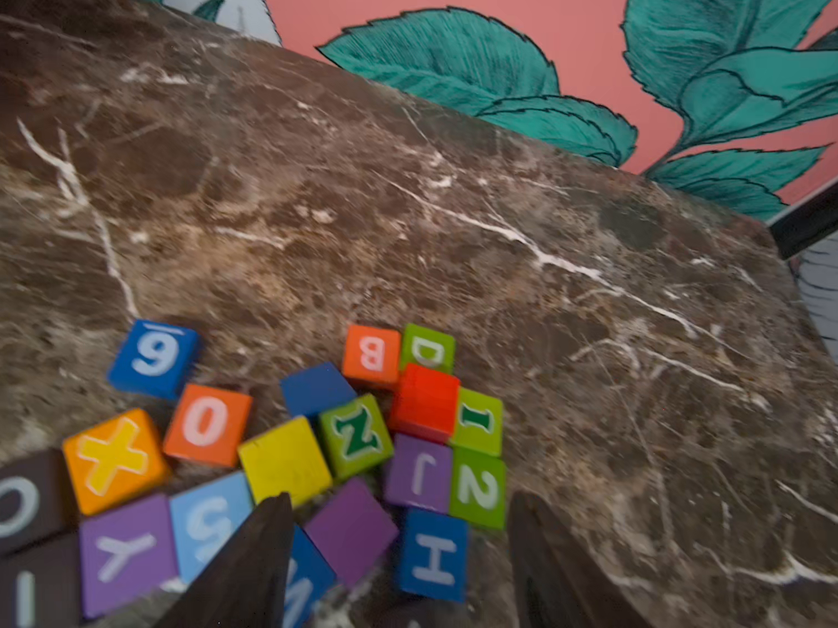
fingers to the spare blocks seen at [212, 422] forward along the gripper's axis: 7cm
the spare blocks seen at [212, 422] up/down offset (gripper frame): down by 3cm
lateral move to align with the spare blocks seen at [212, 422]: left by 8cm
